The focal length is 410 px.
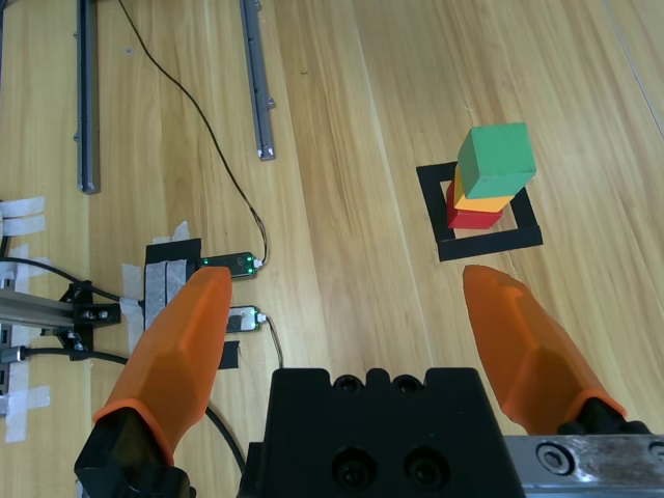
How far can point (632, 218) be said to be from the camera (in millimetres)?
394

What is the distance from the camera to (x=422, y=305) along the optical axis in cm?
38.1

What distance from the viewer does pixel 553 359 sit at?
0.10 meters

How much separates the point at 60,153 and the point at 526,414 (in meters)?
0.51

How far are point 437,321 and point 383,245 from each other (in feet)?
0.29

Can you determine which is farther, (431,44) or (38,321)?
(431,44)

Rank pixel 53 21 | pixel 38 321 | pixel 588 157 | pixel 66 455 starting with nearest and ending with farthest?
1. pixel 38 321
2. pixel 66 455
3. pixel 588 157
4. pixel 53 21

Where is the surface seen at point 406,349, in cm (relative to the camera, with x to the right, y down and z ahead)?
(6.8, 8.3, 37.1)

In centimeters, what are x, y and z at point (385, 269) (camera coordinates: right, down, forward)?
(5.1, 1.1, 39.2)

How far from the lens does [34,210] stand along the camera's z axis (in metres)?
0.42

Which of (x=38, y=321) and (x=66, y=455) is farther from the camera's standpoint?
(x=66, y=455)

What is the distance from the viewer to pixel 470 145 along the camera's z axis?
0.981 ft

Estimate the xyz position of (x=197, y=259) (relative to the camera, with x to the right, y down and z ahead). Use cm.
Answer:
(-13.2, 0.2, 40.0)

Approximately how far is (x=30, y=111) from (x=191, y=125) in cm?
19.0

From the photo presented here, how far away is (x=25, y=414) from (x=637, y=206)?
0.62 meters

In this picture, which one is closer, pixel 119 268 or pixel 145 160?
pixel 119 268

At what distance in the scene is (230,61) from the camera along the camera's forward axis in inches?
18.14

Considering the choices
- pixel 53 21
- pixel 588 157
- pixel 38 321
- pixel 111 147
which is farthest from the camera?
pixel 53 21

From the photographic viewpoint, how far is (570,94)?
0.43 meters

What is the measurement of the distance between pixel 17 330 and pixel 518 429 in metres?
0.47

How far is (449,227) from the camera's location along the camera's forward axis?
39.9cm

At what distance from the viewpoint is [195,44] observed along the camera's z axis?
469mm

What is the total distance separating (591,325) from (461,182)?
18.5cm
